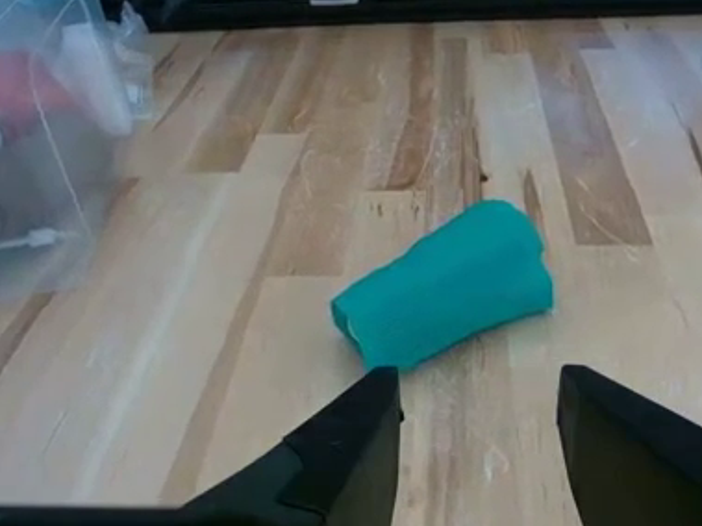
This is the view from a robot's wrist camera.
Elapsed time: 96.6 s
**Question:** please estimate depth for pixel <658, 512>
**Answer:** around 64 mm

**Question:** please estimate depth for the point at <445, 286>
**Answer:** around 286 mm

**Question:** How far is pixel <50, 260> from the point at <445, 286>?
**Answer:** around 257 mm

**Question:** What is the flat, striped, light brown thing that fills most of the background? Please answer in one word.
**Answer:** Tabletop

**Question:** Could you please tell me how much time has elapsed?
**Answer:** 96.6 seconds

**Question:** Figure out whether pixel <463, 282> or pixel <219, 195> is nearer the camera.
**Answer:** pixel <463, 282>

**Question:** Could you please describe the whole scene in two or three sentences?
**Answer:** A teal, rolled or folded item lies on a wooden surface made of light and darker strips, with two dark gripper fingers reaching in from the bottom. On the left is a clear plastic bag or container with something reddish and something white inside. A dark object runs along the top edge of the view.

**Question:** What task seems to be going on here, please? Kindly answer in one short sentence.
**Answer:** The gripper seems to be approaching an item on the surface, perhaps to pick it up.

